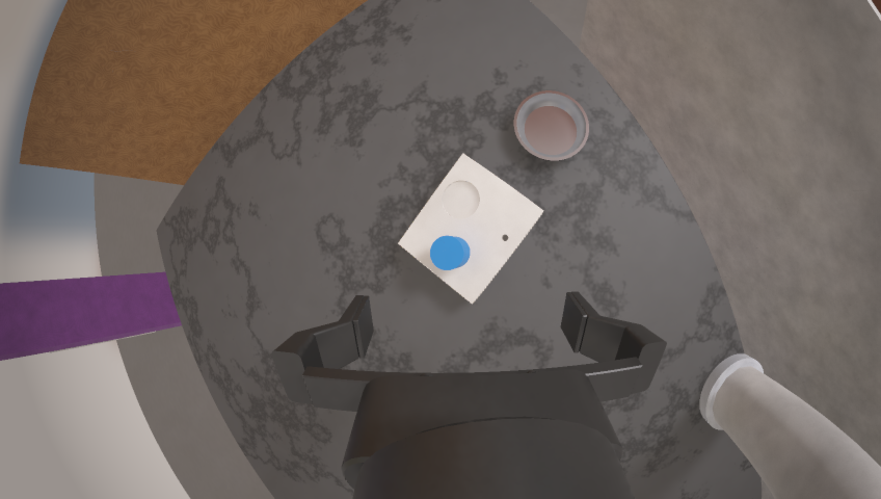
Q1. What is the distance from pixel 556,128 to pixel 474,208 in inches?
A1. 4.7

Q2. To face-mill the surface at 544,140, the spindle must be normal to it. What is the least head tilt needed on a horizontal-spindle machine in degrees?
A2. 90

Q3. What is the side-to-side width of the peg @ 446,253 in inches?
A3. 1.1

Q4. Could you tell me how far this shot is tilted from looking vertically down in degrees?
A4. 15

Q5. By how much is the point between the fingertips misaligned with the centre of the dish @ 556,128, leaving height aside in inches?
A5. 6.2

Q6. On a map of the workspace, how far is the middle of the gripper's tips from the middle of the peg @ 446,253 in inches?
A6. 1.8

